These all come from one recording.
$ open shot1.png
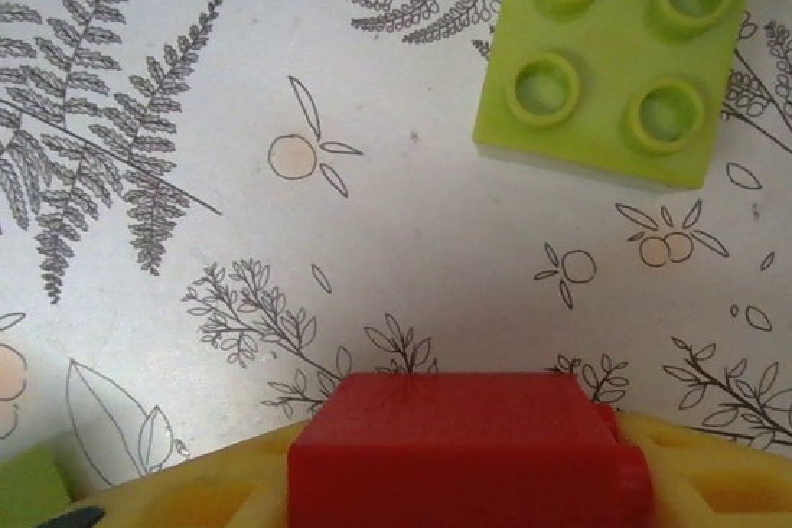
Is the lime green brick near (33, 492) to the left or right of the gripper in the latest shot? Left.
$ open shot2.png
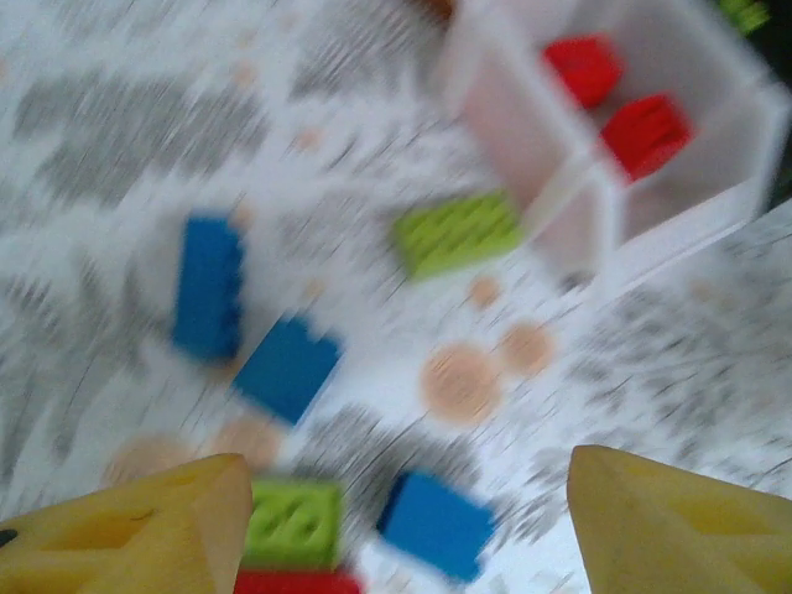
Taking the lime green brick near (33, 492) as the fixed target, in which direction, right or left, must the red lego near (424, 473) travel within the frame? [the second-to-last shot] Left.
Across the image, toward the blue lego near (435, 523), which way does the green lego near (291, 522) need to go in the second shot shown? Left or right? Right.
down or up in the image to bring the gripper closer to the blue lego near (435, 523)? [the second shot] Down.
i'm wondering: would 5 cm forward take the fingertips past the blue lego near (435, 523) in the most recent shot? Nope.
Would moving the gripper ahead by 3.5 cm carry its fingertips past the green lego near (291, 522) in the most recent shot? Nope.
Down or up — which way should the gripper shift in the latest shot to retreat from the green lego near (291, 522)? Up.
